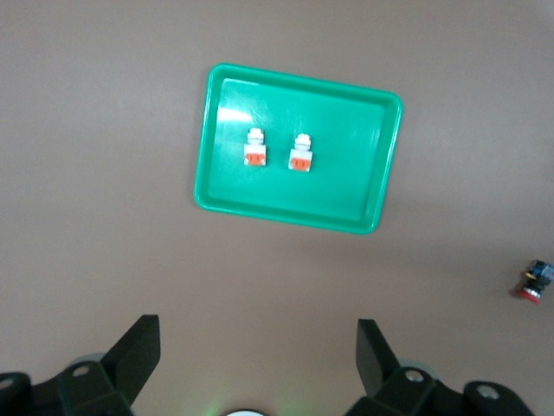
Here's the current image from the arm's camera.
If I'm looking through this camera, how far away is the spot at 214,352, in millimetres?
681 mm.

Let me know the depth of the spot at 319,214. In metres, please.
0.63 m.

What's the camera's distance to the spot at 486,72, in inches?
23 in.

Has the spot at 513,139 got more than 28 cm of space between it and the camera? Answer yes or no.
Yes.

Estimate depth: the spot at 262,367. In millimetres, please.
689 mm.

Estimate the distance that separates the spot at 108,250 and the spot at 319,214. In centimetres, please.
41 cm.

